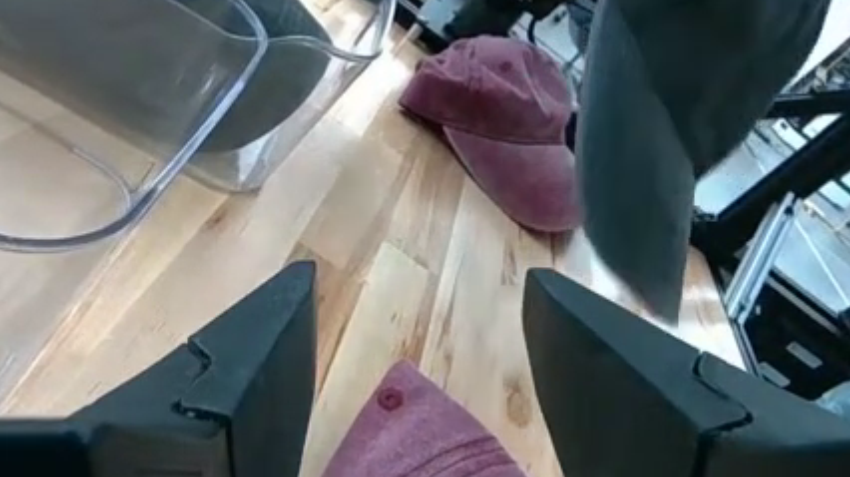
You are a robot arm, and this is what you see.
For alignment with the brim @ x=523, y=172, the direction of travel is right.
The distance from the fingertips to the maroon cap @ x=487, y=88 is 42.8 cm.
The approach-axis offset between the TCP and the brim @ x=523, y=172 is 39.7 cm.
